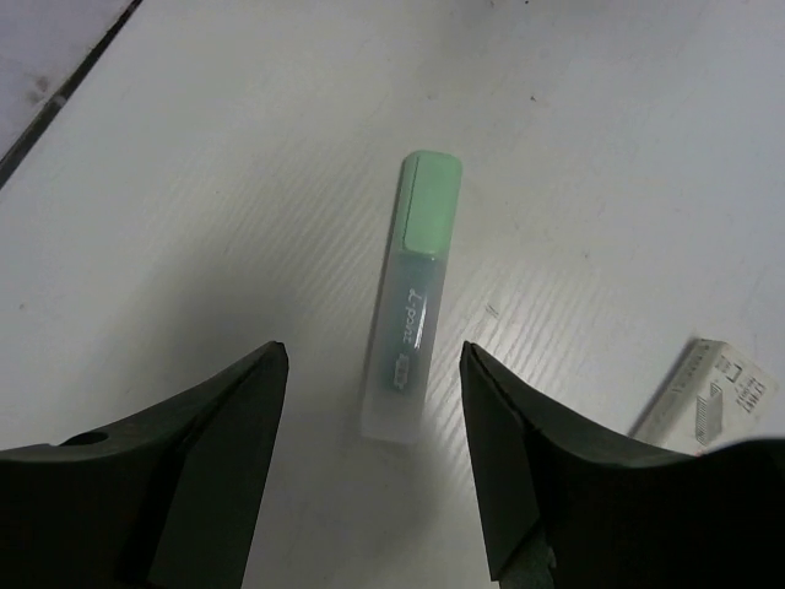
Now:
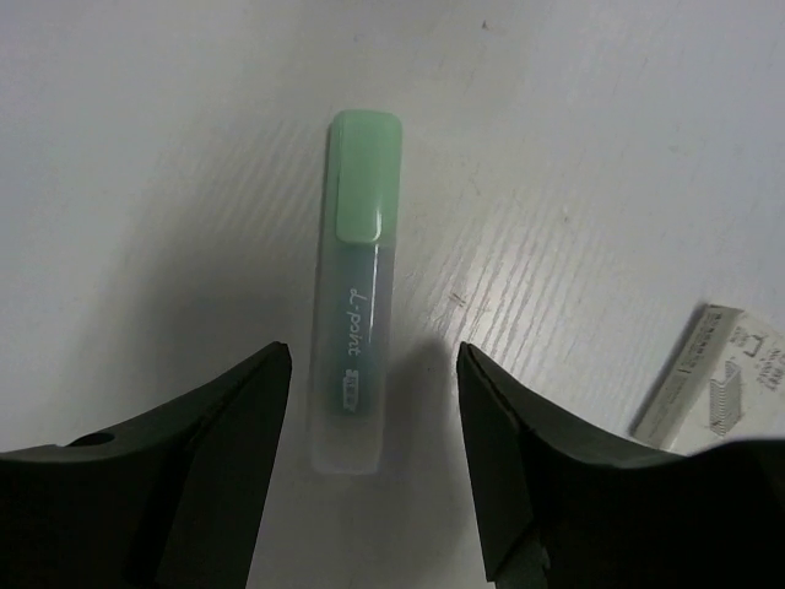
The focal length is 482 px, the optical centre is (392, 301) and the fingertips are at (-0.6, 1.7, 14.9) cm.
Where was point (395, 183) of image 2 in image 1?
[453, 210]
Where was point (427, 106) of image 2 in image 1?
[482, 155]
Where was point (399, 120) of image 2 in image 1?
[461, 163]
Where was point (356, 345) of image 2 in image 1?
[410, 334]
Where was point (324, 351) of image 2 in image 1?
[382, 337]
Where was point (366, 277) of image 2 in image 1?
[422, 281]
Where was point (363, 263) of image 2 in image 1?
[421, 269]
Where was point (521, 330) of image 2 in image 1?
[543, 342]
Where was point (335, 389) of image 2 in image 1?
[389, 369]
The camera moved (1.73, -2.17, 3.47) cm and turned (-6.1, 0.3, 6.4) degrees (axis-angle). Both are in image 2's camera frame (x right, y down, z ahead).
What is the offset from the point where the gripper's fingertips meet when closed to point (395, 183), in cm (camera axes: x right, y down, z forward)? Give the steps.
In image 1: (453, 210)
Lens distortion: small
With the camera's turn undone = (453, 210) rotated by (6.1, -0.3, -6.4) degrees = (438, 149)
Disparity in x = 438 - 395 = 43 px
Pixels from centre = 438 - 392 = 46 px
Depth = (focal length × move right - pixels from centre × move ahead) / disparity = (482 × 1.73 - 46 × 3.47) / 43 = (833.86 - 159.62) / 43 = 674.24 / 43 = 15.7 cm
Right of the camera = (x - centre x) × depth / focal length = (395 - 392) × 15.7 / 482 = 0.1 cm
Down from the camera = (y - centre y) × depth / focal length = (183 - 301) × 15.7 / 482 = -3.8 cm
From the fingertips = (right, down, depth) - fingertips = (0.1, -3.8, 15.7) - (-0.6, 1.7, 14.9) = (0.7, -5.5, 0.8) cm
Is that point where the fingertips would close? no
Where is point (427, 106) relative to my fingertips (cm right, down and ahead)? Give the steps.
In image 1: (482, 155)
Lens distortion: small
With the camera's turn undone = (482, 155) rotated by (6.1, -0.3, -6.4) degrees = (463, 88)
Disparity in x = 463 - 427 = 36 px
Pixels from centre = 463 - 392 = 71 px
Depth = (focal length × move right - pixels from centre × move ahead) / disparity = (482 × 1.73 - 71 × 3.47) / 36 = (833.86 - 246.37) / 36 = 587.49 / 36 = 16.3 cm
Right of the camera = (x - centre x) × depth / focal length = (427 - 392) × 16.3 / 482 = 1.2 cm
Down from the camera = (y - centre y) × depth / focal length = (106 - 301) × 16.3 / 482 = -6.6 cm
From the fingertips = (right, down, depth) - fingertips = (1.2, -6.6, 16.3) - (-0.6, 1.7, 14.9) = (1.8, -8.3, 1.4) cm
Is that point where the fingertips would close? no
